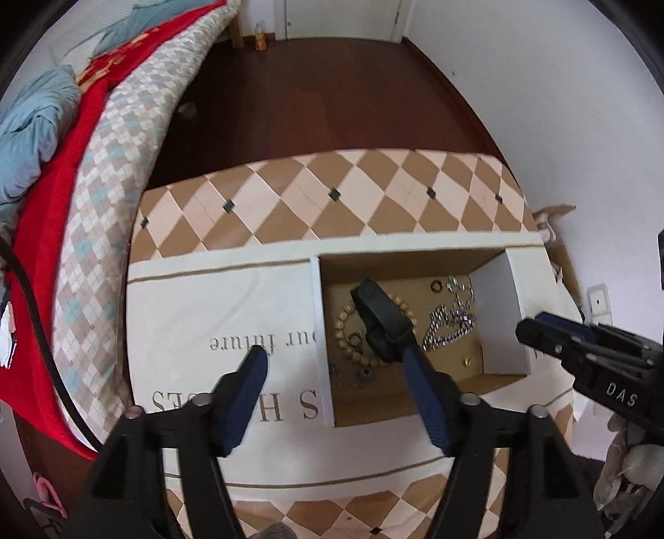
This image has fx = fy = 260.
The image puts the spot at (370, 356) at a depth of 224mm.
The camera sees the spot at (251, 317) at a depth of 229mm.
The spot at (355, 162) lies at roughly 286mm from the camera.
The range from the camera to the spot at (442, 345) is 234mm.
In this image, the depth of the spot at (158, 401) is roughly 195mm.
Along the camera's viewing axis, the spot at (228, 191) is 263mm out.
